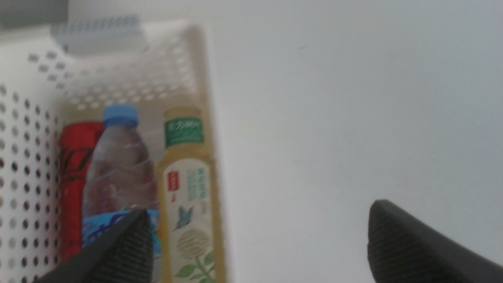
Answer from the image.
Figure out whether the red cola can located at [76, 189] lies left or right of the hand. left
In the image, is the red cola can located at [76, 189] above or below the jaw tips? above
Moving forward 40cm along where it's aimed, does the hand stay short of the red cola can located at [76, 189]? no
